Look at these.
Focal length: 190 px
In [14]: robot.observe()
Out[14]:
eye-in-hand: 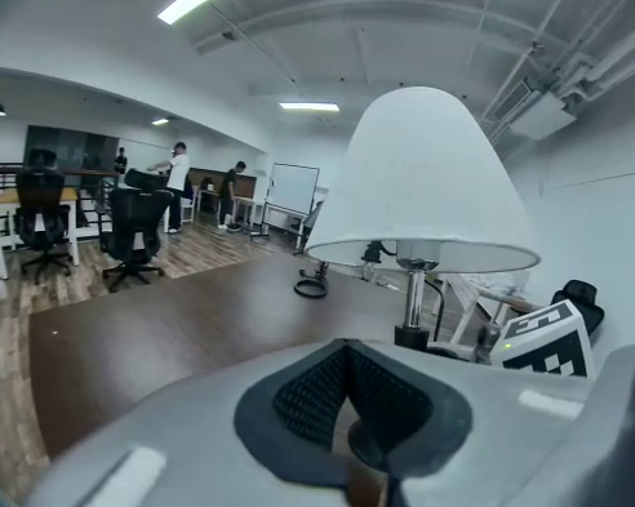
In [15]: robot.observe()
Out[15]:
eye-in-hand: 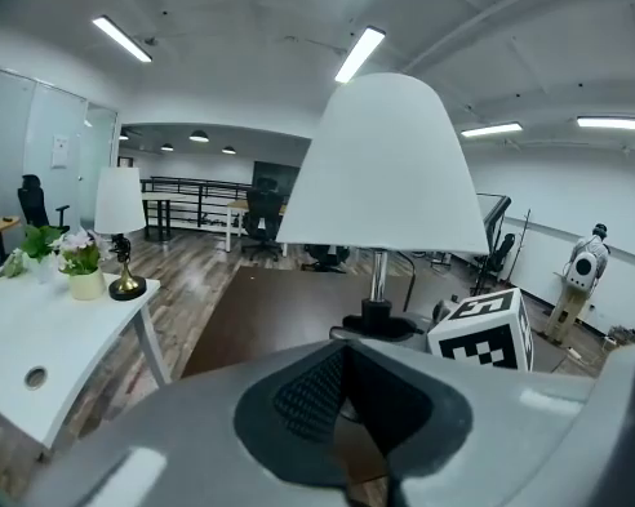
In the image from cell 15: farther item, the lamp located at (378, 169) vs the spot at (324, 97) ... The spot at (324, 97).
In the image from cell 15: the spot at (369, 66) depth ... 7.2 feet.
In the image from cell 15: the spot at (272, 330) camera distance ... 1.6 feet.
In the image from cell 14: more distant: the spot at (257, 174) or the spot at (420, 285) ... The spot at (257, 174).
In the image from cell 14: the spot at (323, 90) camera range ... 9.9 feet.
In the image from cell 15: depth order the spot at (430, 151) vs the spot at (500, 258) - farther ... The spot at (500, 258).
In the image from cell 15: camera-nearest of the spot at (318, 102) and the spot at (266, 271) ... The spot at (266, 271).
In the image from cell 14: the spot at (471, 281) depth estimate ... 4.7 feet.
